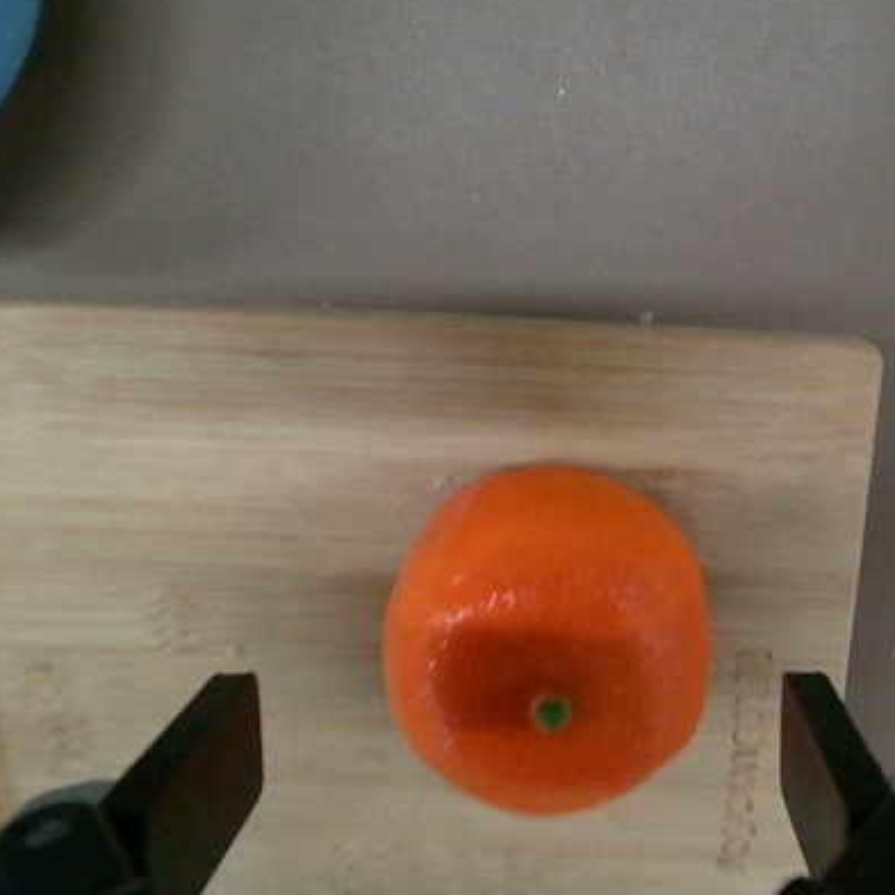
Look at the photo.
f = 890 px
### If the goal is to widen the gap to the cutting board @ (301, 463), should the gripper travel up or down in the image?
down

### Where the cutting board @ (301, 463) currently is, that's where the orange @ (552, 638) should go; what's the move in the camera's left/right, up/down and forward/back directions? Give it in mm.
65 millimetres to the left / 29 millimetres up / 49 millimetres forward

